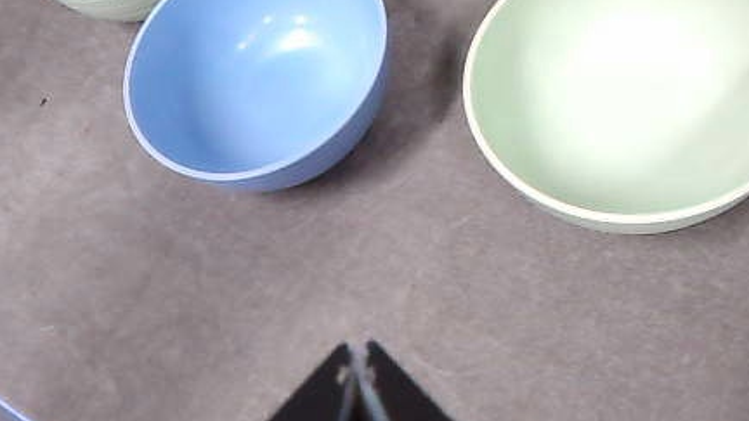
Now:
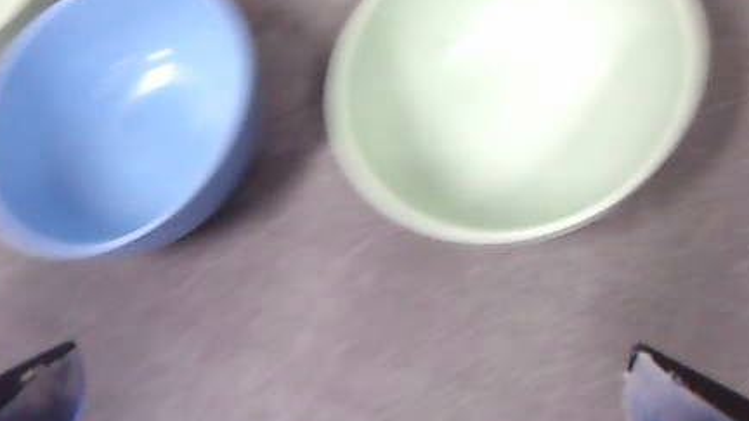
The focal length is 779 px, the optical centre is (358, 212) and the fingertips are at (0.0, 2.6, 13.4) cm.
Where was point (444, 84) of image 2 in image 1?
[564, 82]
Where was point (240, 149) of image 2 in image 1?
[364, 112]
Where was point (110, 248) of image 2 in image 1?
[233, 179]
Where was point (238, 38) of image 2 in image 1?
[381, 12]
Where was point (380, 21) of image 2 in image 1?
[515, 15]
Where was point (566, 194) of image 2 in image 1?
[672, 195]
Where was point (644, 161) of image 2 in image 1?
out of view
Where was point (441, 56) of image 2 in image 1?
[564, 57]
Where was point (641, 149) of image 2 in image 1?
out of view
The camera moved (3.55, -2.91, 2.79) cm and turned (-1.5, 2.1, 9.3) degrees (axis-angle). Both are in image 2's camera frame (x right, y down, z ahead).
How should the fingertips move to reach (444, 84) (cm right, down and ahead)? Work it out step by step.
Match in image 1: (564, 82)
Lens distortion: small
Without the rotation = (564, 82) rotated by (1.5, -2.1, -9.3) degrees = (510, 33)
Parallax in x = 510 − 444 = 66 px
Pixels from centre = 510 − 358 = 152 px
Depth = (focal length × move right − pixels from centre × move ahead) / parallax = (779 × 3.55 − 152 × 2.79) / 66 = (2765.45 − 424.08) / 66 = 2341.37 / 66 = 35.5 cm
Right of the camera = (x − centre x) × depth / focal length = (444 − 358) × 35.5 / 779 = 3.9 cm
Down from the camera = (y − centre y) × depth / focal length = (84 − 212) × 35.5 / 779 = -5.8 cm
From the fingertips = (right, down, depth) − fingertips = (3.9, -5.8, 35.5) − (0.0, 2.6, 13.4) = (3.9, -8.4, 22.1) cm
Between the fingers? no
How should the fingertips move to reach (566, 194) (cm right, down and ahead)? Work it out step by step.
Match in image 1: (672, 195)
Lens distortion: small
Without the rotation = (672, 195) rotated by (1.5, -2.1, -9.3) degrees = (632, 127)
Parallax in y = 127 − 194 = -67 px
Pixels from centre = 127 − 212 = -85 px
Depth = (focal length × move down − pixels from centre × move ahead) / parallax = (779 × (-2.91) − (-85) × 2.79) / (-67) = (-2266.89 − (-237.15)) / (-67) = -2029.74 / (-67) = 30.3 cm
Right of the camera = (x − centre x) × depth / focal length = (566 − 358) × 30.3 / 779 = 8.1 cm
Down from the camera = (y − centre y) × depth / focal length = (194 − 212) × 30.3 / 779 = -0.7 cm
From the fingertips = (right, down, depth) − fingertips = (8.1, -0.7, 30.3) − (0.0, 2.6, 13.4) = (8.1, -3.3, 16.9) cm
Between the fingers? no
